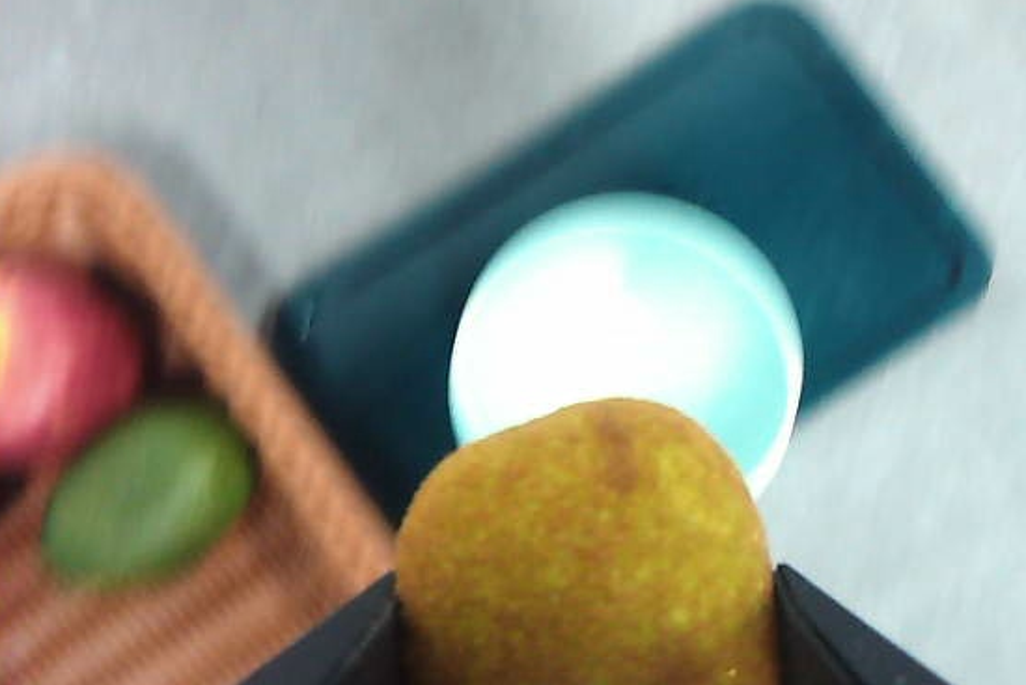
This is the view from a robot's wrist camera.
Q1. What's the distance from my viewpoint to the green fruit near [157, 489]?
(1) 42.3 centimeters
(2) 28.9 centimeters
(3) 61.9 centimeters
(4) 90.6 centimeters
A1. (2) 28.9 centimeters

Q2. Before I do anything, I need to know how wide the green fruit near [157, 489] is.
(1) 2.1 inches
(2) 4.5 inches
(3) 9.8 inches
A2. (1) 2.1 inches

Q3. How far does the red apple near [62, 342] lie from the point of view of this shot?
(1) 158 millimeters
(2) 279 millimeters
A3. (2) 279 millimeters

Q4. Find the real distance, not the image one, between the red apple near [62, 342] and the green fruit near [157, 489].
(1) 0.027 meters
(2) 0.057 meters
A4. (2) 0.057 meters

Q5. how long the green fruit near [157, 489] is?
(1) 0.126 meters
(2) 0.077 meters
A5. (2) 0.077 meters

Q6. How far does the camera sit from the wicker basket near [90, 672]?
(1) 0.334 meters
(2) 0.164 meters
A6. (1) 0.334 meters

